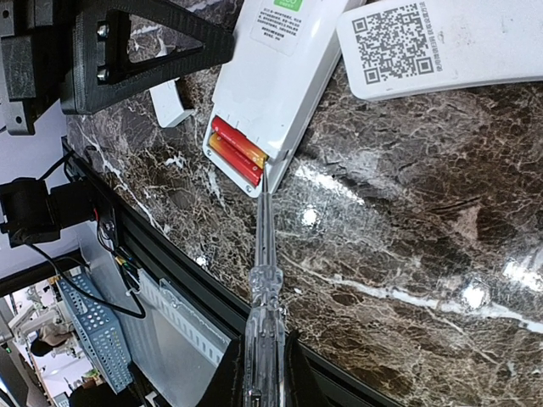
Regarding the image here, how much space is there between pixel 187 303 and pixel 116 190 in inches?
6.44

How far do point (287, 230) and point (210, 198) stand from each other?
0.216ft

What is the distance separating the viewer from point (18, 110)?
0.281 ft

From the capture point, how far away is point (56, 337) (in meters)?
2.27

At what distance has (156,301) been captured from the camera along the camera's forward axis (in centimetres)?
32.9

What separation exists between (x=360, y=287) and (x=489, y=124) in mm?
101

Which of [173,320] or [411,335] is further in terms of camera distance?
[173,320]

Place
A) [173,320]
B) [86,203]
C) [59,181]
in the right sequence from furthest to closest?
1. [59,181]
2. [86,203]
3. [173,320]

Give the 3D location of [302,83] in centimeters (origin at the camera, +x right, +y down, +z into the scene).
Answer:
(1.6, -5.1, 11.4)

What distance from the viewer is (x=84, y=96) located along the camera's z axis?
0.370 ft

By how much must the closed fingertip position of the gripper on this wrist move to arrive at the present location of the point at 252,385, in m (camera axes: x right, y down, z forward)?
(-0.003, -0.005, -0.028)

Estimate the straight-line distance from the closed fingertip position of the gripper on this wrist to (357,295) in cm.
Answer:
7.3

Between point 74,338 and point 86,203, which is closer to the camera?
point 86,203

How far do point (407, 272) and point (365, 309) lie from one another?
3.5 centimetres

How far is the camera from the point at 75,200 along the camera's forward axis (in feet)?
1.14

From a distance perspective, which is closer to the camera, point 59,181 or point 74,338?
point 59,181

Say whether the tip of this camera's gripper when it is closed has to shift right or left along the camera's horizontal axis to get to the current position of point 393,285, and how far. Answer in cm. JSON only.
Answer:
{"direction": "right", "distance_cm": 6.4}

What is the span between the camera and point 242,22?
12.2 centimetres

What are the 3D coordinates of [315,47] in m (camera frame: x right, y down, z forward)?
(0.021, -0.063, 0.105)

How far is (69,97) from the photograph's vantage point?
0.11m

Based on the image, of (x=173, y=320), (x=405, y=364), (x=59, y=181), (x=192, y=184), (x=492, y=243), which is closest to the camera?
(x=492, y=243)

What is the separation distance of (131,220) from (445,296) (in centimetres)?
31.7

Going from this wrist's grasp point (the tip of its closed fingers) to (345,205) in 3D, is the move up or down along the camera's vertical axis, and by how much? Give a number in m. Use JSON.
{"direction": "up", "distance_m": 0.051}

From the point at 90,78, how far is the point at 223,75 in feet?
0.22

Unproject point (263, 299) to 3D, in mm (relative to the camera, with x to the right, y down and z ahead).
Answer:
(0, 32, 95)

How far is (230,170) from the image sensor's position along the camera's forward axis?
6.36 inches

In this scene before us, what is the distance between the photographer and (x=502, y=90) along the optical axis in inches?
3.02
